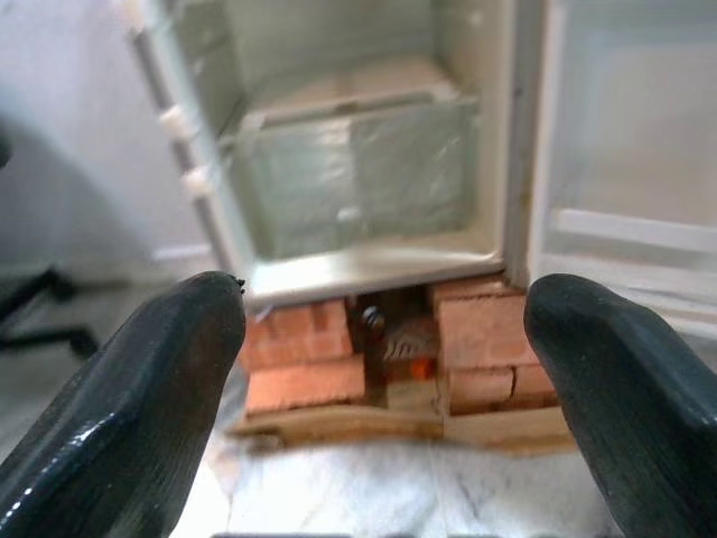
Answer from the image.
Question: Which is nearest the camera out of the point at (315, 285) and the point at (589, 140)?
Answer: The point at (589, 140), it seems.

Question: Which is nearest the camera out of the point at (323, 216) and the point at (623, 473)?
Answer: The point at (623, 473), it seems.

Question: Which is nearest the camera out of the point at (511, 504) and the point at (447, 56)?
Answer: The point at (511, 504), it seems.

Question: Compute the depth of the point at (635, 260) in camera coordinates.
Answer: Roughly 484 mm from the viewpoint.

